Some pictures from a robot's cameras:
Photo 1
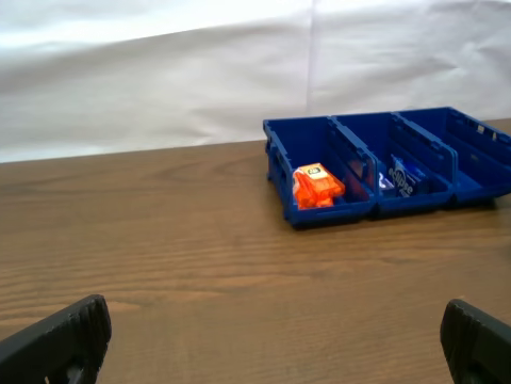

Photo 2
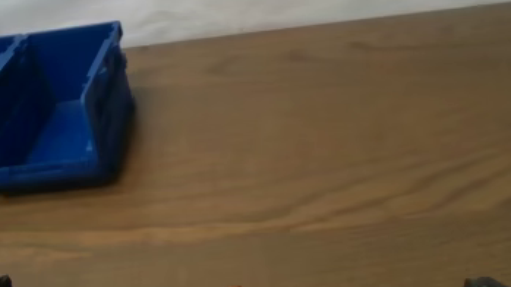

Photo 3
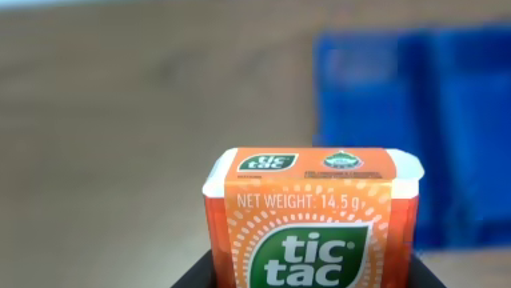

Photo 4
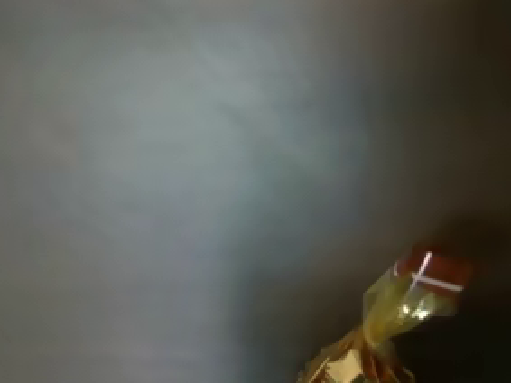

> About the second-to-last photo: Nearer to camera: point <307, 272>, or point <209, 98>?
point <307, 272>
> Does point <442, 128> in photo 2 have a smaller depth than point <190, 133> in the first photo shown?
yep
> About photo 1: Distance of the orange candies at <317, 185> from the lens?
41 cm
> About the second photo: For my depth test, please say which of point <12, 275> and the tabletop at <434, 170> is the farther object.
the tabletop at <434, 170>
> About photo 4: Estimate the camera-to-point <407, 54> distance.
10 cm
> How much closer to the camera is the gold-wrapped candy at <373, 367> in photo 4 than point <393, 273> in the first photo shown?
26 cm
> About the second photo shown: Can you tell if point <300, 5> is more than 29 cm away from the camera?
yep
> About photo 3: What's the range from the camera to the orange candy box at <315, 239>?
8 cm
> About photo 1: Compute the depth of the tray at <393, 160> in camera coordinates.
48 cm
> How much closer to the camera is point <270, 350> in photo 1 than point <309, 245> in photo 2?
4 cm
